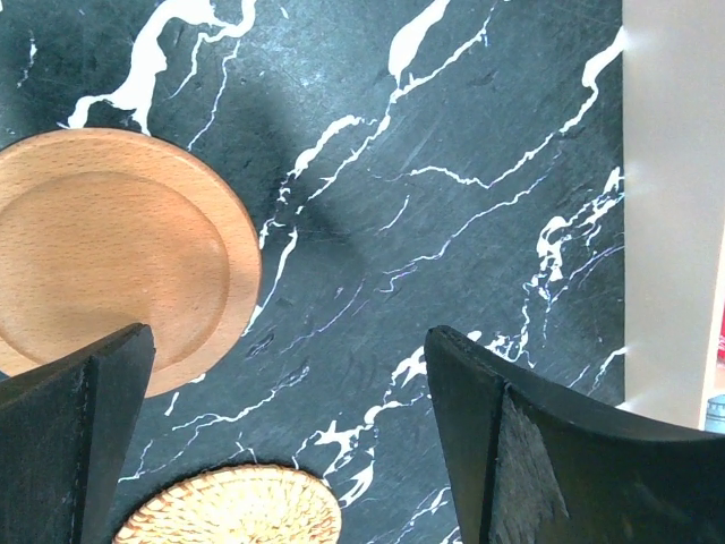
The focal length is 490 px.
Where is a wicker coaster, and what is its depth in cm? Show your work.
Position in the image: (241, 504)
Edge pixels: (144, 504), (338, 504)
Apparent size = 338 - 144 = 194 px
Real size ≈ 8.8 cm
Depth = focal length × real size / apparent size = 490 × 8.8 / 194 = 22.2 cm
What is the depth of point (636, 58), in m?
0.16
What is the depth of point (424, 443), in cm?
23.7
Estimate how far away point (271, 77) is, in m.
0.14
